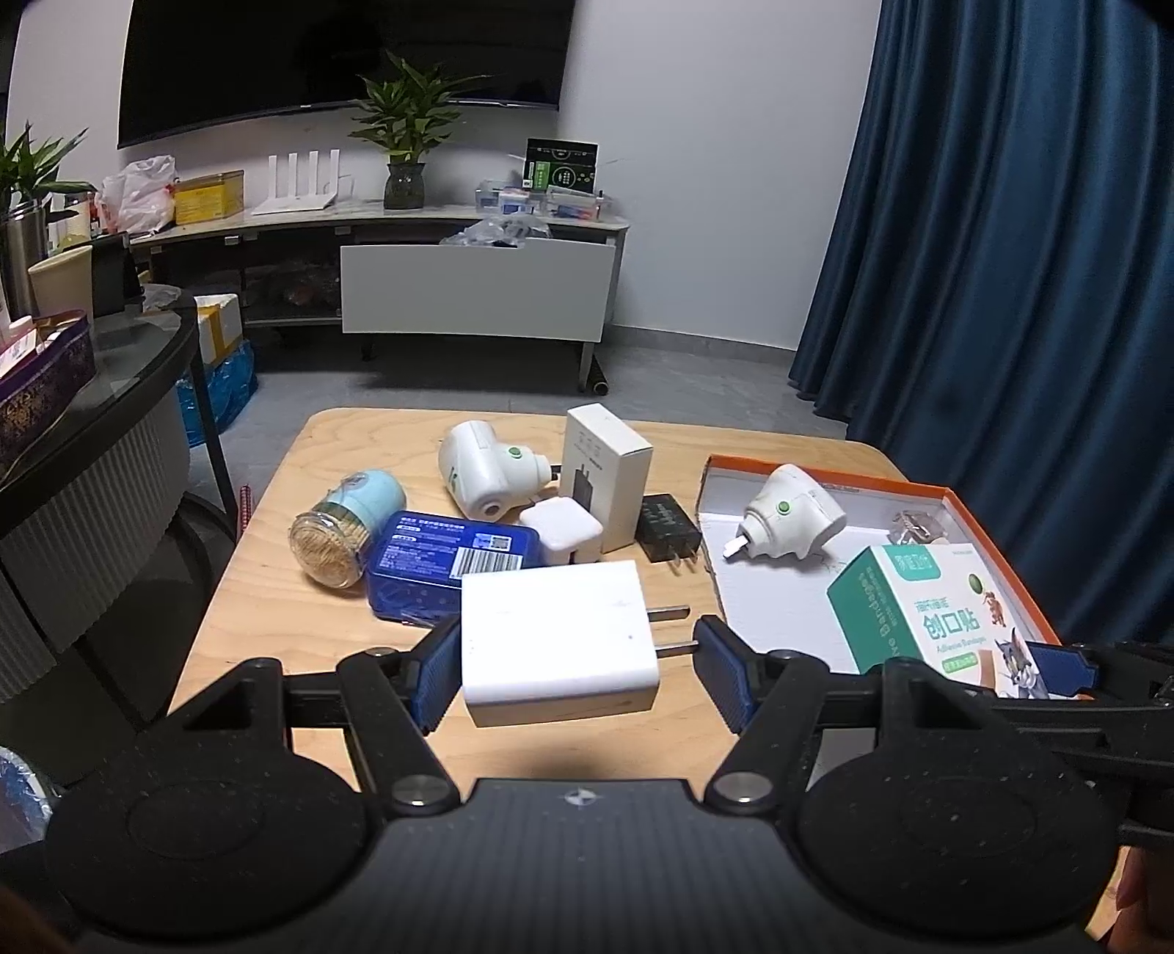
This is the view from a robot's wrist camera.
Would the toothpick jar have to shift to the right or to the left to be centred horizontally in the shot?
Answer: right
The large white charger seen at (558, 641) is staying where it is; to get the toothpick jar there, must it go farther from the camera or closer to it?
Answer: closer
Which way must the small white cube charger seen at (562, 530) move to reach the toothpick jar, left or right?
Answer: left
